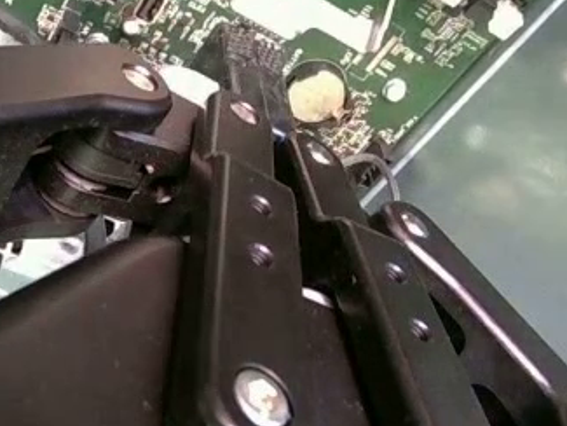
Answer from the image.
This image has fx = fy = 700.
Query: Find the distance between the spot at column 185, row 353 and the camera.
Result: 2.9 in.
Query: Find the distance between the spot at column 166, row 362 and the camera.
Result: 3.0 in.
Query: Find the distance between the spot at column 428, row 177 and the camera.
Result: 9.7 in.
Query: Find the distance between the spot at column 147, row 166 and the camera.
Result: 4.7 in.
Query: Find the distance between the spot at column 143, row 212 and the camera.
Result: 4.7 in.
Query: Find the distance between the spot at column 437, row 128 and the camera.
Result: 9.8 in.
